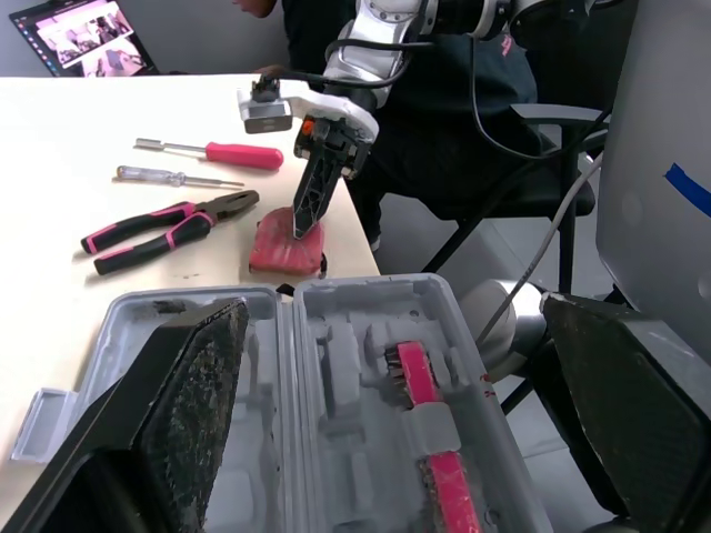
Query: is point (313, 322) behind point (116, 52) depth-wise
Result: no
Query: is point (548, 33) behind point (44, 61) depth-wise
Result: no
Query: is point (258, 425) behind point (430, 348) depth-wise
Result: no
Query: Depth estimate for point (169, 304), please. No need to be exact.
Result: Point (169, 304) lies at roughly 30 centimeters from the camera.
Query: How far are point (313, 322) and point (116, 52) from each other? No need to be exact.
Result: Point (313, 322) and point (116, 52) are 92 centimeters apart.
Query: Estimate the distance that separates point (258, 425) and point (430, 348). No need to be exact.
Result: The distance separating point (258, 425) and point (430, 348) is roughly 12 centimeters.
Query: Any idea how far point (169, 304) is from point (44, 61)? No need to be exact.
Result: The distance separating point (169, 304) and point (44, 61) is roughly 79 centimeters.
